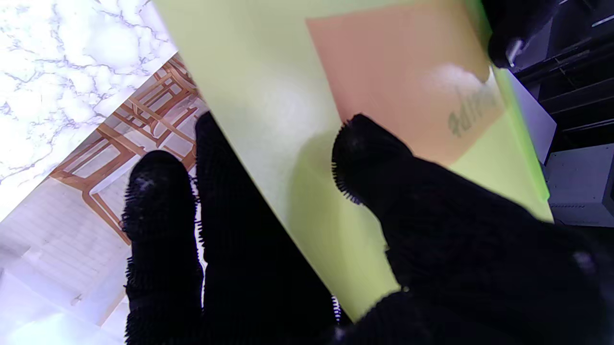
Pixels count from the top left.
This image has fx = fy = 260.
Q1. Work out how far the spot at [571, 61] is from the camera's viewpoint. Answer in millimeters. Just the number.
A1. 2371

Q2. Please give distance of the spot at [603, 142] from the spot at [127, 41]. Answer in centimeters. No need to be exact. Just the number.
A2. 291

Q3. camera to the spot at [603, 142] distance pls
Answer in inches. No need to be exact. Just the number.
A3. 74

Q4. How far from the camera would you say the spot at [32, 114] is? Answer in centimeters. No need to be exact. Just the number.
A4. 27

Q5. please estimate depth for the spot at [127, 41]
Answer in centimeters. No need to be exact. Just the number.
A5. 33

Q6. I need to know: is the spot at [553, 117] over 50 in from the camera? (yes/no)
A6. Yes

